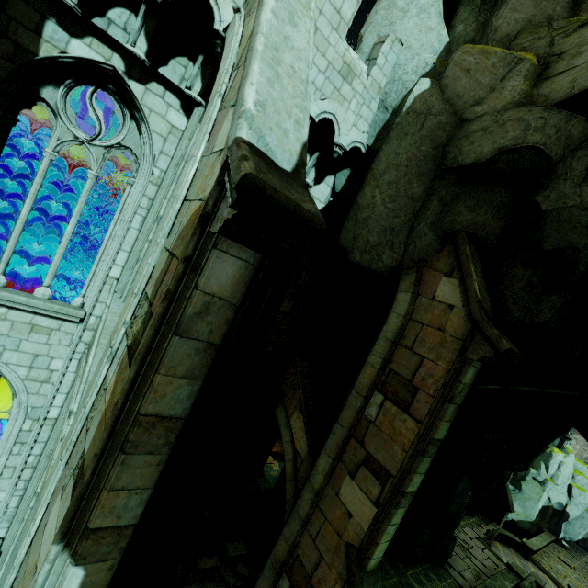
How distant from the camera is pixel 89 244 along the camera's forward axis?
1369 cm

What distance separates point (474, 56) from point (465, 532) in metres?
26.3

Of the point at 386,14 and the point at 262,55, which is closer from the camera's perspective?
the point at 262,55

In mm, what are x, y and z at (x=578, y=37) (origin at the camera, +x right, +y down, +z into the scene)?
(6120, -5527, 6328)

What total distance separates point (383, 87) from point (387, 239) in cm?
430

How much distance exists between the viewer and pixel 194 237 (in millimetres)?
2756

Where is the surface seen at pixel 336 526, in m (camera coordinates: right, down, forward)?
(1.02, 5.55, 7.00)

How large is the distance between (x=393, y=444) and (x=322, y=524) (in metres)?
2.89

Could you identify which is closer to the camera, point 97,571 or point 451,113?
point 97,571

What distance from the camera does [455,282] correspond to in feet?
22.2

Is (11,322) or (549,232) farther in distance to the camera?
(11,322)

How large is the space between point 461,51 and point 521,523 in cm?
3874

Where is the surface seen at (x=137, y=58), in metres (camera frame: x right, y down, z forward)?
(-3.24, -4.88, 6.08)

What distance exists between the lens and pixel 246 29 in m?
4.68

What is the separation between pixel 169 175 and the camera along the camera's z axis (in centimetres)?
696

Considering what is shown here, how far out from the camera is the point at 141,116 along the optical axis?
6727 mm

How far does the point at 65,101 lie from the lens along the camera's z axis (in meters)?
6.23

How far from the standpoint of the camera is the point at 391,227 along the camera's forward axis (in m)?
7.85

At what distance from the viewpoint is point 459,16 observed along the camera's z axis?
8453 mm

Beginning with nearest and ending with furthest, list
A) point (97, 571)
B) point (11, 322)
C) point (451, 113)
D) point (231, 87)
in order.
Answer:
point (97, 571) < point (231, 87) < point (11, 322) < point (451, 113)

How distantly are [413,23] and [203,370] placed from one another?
10582 millimetres

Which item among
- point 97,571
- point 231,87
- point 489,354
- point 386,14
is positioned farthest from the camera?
point 386,14

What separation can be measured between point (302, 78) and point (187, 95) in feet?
13.7
